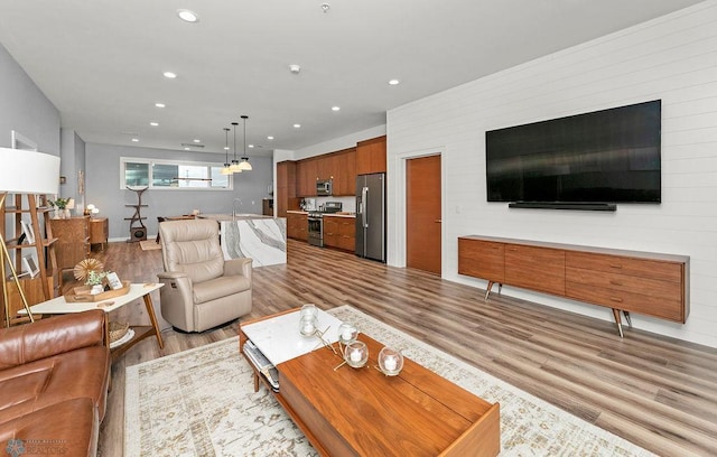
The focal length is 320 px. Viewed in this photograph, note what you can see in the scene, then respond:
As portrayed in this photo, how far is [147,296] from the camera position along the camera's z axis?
8.90ft

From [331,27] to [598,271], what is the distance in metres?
3.42

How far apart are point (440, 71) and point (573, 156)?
188 centimetres

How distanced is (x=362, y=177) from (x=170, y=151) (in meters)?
7.07

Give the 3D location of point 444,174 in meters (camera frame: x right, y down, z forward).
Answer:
(1.32, -0.84, 4.93)

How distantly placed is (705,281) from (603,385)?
1.59 m

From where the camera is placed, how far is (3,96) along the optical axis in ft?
11.3

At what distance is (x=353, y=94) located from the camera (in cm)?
495

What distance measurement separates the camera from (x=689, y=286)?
2.84 m

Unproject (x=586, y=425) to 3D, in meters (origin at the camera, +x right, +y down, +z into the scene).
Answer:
(1.29, 1.11, 1.80)

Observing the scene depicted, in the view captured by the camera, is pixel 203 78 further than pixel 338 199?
No

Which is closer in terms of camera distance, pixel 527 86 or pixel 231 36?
pixel 231 36

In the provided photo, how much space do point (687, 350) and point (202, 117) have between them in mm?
7490

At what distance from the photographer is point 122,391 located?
212cm

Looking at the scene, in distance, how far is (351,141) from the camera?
7.99m

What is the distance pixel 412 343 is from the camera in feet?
9.21

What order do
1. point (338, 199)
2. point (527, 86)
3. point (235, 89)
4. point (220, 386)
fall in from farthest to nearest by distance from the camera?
point (338, 199), point (235, 89), point (527, 86), point (220, 386)

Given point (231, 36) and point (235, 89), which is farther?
point (235, 89)

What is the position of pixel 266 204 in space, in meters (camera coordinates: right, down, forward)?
(-3.33, -0.87, 11.52)

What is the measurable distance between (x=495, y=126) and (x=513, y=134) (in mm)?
311

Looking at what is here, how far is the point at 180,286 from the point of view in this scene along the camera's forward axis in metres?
2.87

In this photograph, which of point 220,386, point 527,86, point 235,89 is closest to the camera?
point 220,386

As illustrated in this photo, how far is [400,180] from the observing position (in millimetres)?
5762
